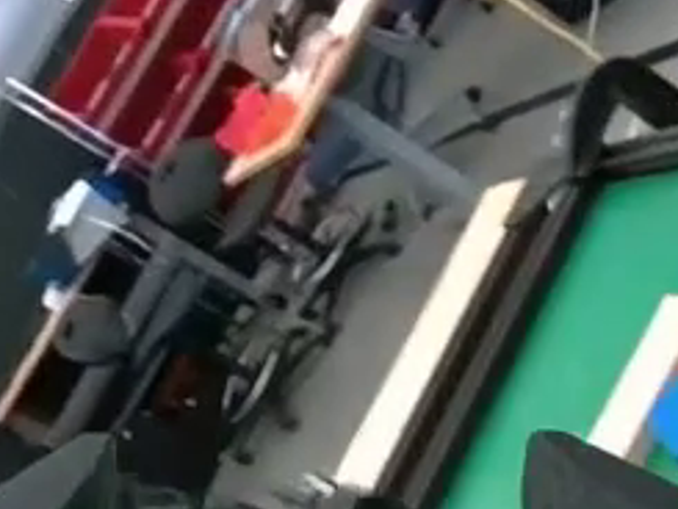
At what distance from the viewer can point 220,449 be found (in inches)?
133.48

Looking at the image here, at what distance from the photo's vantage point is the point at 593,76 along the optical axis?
65.3 cm

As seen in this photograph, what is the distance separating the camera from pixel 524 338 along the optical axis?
2.040 feet

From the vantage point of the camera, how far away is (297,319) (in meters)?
3.552

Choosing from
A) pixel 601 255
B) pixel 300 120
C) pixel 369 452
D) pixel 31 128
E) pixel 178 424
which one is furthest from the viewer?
pixel 31 128

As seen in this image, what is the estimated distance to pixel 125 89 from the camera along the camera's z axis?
370.7 centimetres

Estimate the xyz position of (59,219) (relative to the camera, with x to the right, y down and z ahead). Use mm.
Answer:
(-1164, -145, 3622)

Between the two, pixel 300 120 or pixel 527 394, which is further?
pixel 300 120

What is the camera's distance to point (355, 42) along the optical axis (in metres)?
2.325

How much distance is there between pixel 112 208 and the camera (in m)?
3.536

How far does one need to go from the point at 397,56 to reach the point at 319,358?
1.211 m

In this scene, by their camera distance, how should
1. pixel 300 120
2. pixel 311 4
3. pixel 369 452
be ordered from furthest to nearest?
pixel 311 4
pixel 300 120
pixel 369 452

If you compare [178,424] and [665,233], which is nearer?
[665,233]

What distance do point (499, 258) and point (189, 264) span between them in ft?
9.975

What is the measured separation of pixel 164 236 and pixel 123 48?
0.837 m

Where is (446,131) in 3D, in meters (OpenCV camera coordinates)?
(0.414, -0.486, 3.692)

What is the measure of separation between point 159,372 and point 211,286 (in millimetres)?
446

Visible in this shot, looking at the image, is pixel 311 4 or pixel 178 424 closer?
pixel 311 4

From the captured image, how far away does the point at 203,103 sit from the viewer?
12.055ft

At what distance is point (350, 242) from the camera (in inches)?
141.10

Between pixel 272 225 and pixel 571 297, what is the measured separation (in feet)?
9.993

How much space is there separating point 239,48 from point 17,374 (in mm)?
1755

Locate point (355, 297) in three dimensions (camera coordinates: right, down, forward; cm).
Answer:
(5.1, 16.3, 337.0)
